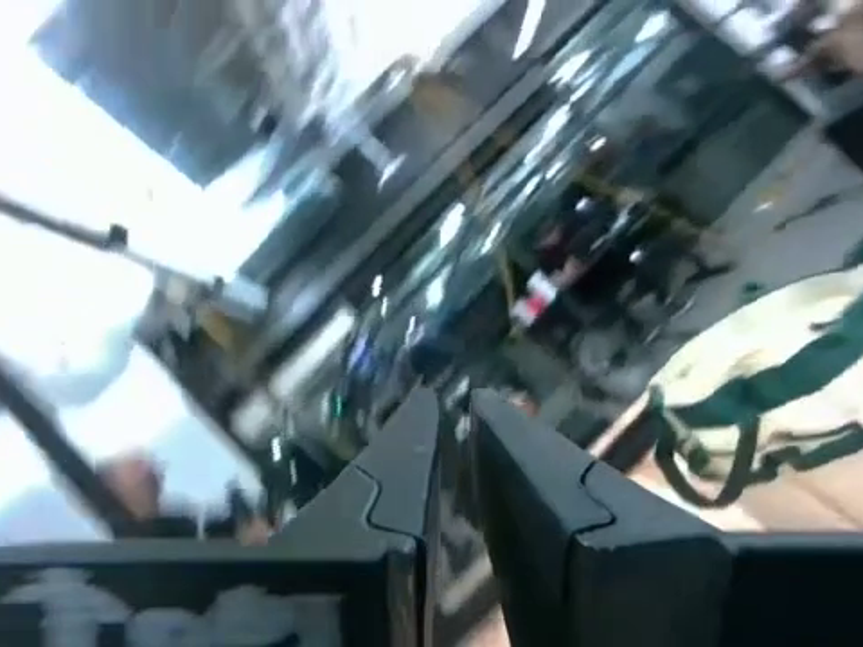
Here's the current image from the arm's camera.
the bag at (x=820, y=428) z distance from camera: 28.8 centimetres
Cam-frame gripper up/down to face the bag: Down
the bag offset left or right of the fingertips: Right 19.4 centimetres
